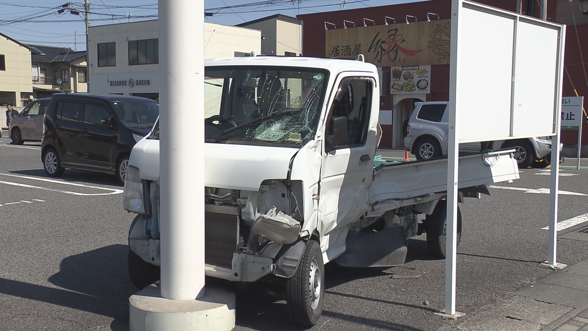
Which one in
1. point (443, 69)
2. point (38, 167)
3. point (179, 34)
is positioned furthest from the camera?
point (443, 69)

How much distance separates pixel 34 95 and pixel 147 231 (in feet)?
209

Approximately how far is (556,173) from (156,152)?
462cm

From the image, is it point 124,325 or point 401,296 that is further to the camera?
point 401,296

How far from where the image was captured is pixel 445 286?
4789mm

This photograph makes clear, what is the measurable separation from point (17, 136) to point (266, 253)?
22.2m

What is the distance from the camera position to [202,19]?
430cm

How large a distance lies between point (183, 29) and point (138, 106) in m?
9.11

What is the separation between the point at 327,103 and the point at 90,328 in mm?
2712

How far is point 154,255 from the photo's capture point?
465 cm

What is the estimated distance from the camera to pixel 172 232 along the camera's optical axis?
4.25 metres

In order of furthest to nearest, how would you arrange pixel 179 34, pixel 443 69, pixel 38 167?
pixel 443 69
pixel 38 167
pixel 179 34

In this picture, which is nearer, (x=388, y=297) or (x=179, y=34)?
(x=179, y=34)

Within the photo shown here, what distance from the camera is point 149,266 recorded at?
5.14 meters

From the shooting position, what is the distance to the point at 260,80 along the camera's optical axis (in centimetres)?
521

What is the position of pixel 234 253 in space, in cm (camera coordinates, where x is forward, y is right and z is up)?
(429, -46, -68)

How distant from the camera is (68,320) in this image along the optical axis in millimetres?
4535

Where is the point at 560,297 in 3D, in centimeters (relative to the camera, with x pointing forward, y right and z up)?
(536, 259, -128)

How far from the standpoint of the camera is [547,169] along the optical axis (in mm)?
16984

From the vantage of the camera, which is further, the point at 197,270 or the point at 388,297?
the point at 388,297

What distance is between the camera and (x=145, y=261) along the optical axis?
485cm

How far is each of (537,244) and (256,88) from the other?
15.6 feet

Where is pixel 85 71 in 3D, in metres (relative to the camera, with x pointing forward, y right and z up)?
(63.31, -23.97, 10.76)
